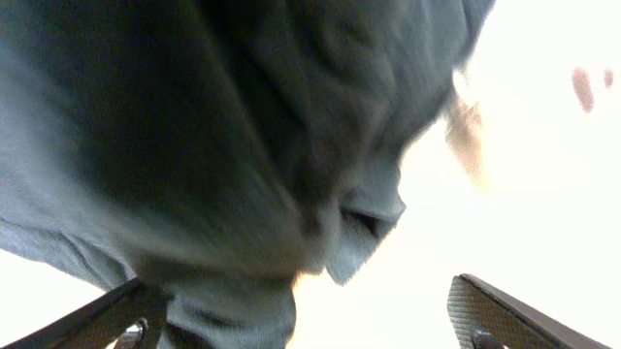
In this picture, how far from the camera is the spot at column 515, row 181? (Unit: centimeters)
approximately 15 centimetres
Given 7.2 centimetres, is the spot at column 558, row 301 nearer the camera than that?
no
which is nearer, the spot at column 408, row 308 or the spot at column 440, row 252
the spot at column 440, row 252
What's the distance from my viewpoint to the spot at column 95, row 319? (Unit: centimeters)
approximately 7 centimetres
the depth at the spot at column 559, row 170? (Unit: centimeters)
approximately 14 centimetres
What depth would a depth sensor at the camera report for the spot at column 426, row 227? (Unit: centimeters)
approximately 19 centimetres
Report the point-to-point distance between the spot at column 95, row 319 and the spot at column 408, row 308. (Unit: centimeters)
approximately 21 centimetres
